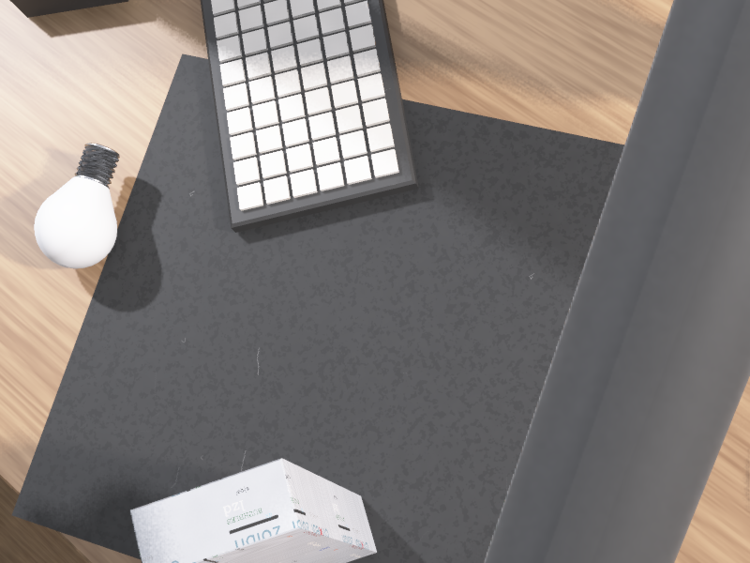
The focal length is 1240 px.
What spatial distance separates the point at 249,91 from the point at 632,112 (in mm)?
262

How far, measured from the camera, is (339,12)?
2.827ft

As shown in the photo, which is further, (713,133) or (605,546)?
(605,546)

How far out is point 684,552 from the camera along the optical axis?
2.391 feet

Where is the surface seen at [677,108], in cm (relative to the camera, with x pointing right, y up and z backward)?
(7.9, 4.5, -32.2)

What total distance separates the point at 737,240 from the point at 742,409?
1.470 ft

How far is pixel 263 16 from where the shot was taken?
0.878 metres

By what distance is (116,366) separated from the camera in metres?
0.844

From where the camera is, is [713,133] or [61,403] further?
[61,403]

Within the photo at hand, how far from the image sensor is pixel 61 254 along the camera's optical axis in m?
0.830

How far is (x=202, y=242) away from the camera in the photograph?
856 mm

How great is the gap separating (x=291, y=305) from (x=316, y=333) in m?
0.027

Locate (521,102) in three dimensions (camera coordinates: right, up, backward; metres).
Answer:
(0.098, 0.120, -0.831)

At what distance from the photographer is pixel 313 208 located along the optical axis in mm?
832

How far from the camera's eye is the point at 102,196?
0.842 m

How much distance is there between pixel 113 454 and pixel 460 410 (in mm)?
235

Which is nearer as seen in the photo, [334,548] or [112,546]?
[334,548]
